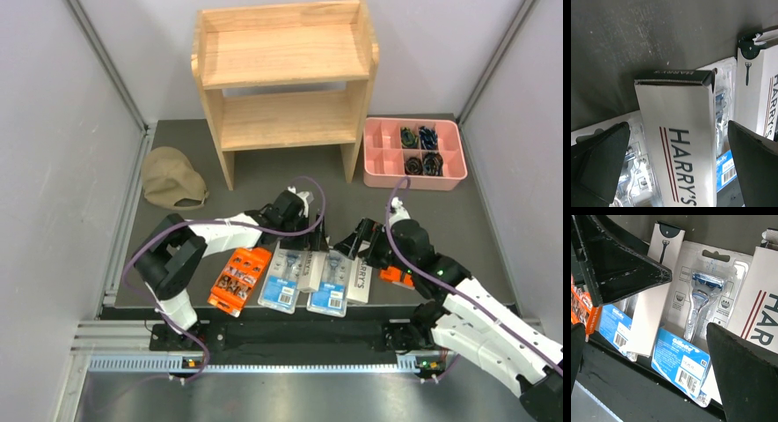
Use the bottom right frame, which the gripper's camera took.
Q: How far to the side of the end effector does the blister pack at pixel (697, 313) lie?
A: 63 millimetres right or so.
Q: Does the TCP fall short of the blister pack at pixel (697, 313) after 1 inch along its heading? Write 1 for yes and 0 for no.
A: 1
